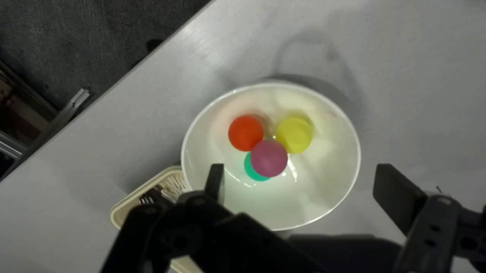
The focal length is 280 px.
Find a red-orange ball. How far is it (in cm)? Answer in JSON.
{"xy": [245, 132], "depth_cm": 30.7}
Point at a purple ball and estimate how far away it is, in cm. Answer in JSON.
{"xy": [269, 152], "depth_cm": 29.4}
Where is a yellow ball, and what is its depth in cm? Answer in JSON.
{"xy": [294, 127], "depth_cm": 30.4}
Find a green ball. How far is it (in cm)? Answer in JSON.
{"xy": [255, 176], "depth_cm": 33.3}
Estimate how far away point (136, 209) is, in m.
0.11
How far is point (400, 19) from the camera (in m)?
0.28
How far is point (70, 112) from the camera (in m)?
1.13
